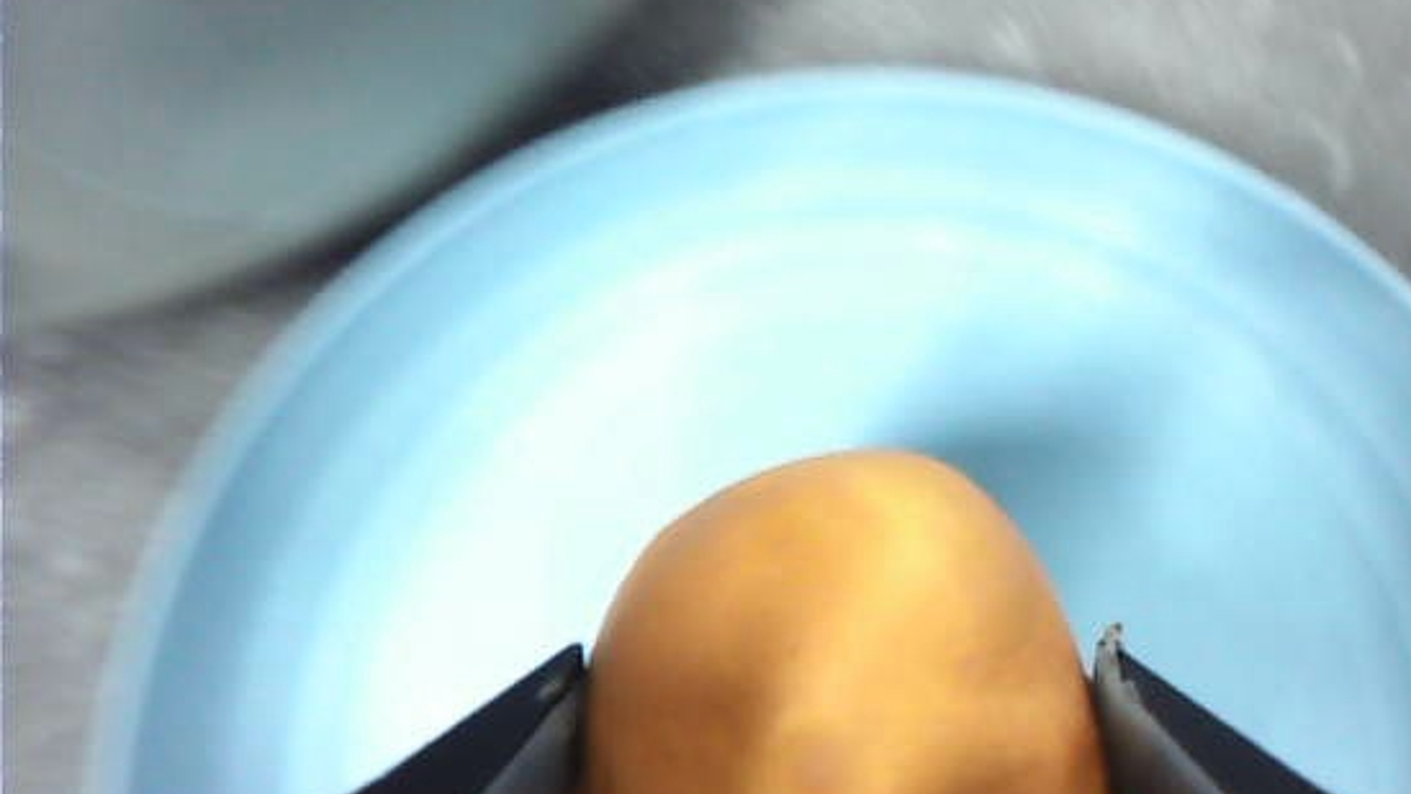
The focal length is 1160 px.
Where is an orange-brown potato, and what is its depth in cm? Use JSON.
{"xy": [841, 764], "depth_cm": 9.2}
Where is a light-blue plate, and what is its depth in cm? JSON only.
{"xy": [1260, 463], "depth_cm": 17.6}
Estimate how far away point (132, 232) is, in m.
0.163
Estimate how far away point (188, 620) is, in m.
0.169
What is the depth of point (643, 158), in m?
0.173
